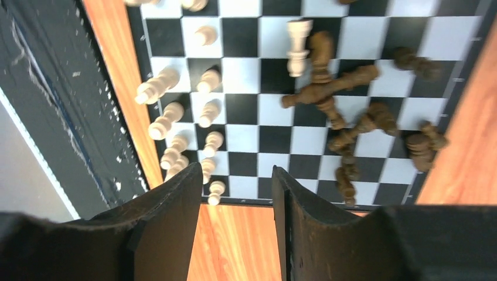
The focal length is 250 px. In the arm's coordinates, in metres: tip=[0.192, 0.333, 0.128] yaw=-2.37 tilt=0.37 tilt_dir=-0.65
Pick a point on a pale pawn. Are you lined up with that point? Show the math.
Pale pawn: at (159, 128)
Where the gripper would land: (246, 107)
Error right in the picture ≈ -0.067 m
Error up in the picture ≈ -0.002 m
Picture right, in the arm's axes = (cos(yaw), sin(yaw)) = (cos(-2.37), sin(-2.37)) = (-0.717, -0.697)
Picture up, in the arm's axes = (-sin(yaw), cos(yaw)) = (0.697, -0.717)
Move = error right × picture right + error up × picture up = -0.067 × (-0.717, -0.697) + (-0.002) × (0.697, -0.717) = (0.047, 0.048) m
New position = tip + move = (0.192, 0.333) + (0.047, 0.048) = (0.239, 0.381) m
Distance to move = √(0.047² + 0.048²) = 0.067 m
Lined up (within 0.02 m)? 0.067 ≥ 0.02, so no
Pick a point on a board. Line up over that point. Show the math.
Board: at (276, 136)
Where the gripper would land: (246, 107)
Error right in the picture ≈ 0.029 m
Error up in the picture ≈ -0.030 m
Picture right, in the arm's axes = (cos(yaw), sin(yaw)) = (cos(-2.37), sin(-2.37)) = (-0.717, -0.697)
Picture up, in the arm's axes = (-sin(yaw), cos(yaw)) = (0.697, -0.717)
Move = error right × picture right + error up × picture up = 0.029 × (-0.717, -0.697) + (-0.030) × (0.697, -0.717) = (-0.042, 0.001) m
New position = tip + move = (0.192, 0.333) + (-0.042, 0.001) = (0.150, 0.334) m
Distance to move = √((-0.042)² + 0.001²) = 0.042 m
Lined up before the move (within 0.02 m)? 0.042 ≥ 0.02, so no
